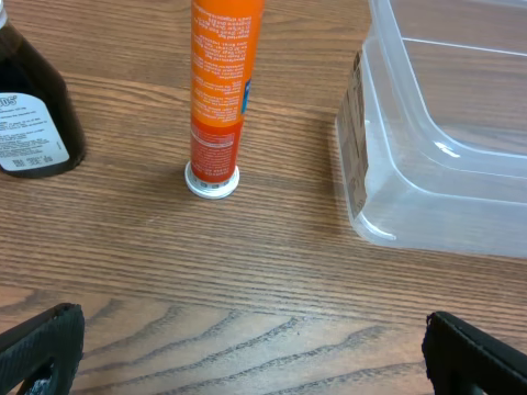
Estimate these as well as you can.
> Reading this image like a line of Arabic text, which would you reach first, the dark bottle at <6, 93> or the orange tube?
the orange tube
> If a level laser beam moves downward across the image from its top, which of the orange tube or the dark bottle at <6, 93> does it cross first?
the orange tube
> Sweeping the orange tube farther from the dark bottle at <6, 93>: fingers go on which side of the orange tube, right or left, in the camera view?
left
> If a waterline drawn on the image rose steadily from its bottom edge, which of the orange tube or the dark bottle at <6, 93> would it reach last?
the orange tube
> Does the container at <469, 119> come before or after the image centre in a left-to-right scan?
after
